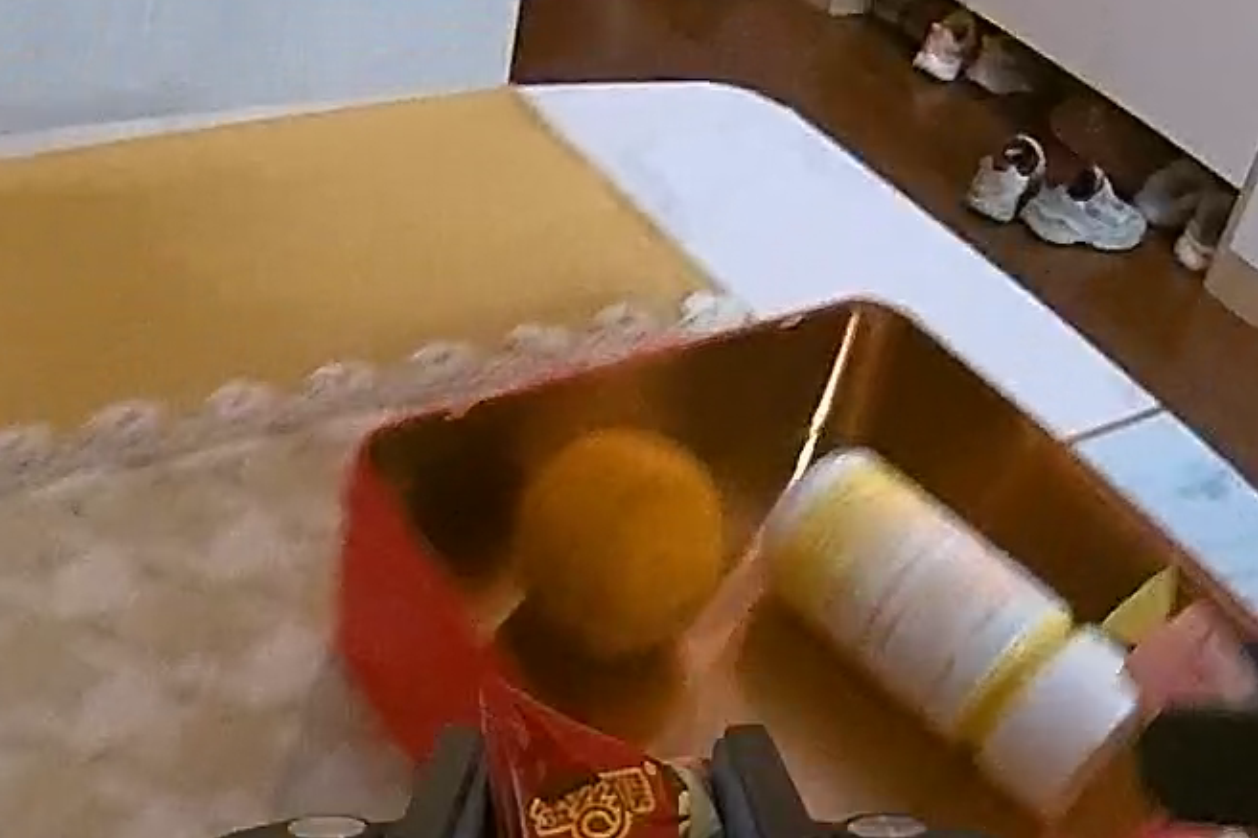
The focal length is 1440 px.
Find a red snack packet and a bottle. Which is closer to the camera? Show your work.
Red snack packet: pixel (580, 804), depth ~ 13.0 cm
Bottle: pixel (879, 572), depth ~ 35.1 cm
Comparison: 13.0 < 35.1
Closer: red snack packet
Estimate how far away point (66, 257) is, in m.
0.468
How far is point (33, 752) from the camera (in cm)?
31.8
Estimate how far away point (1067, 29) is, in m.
2.254
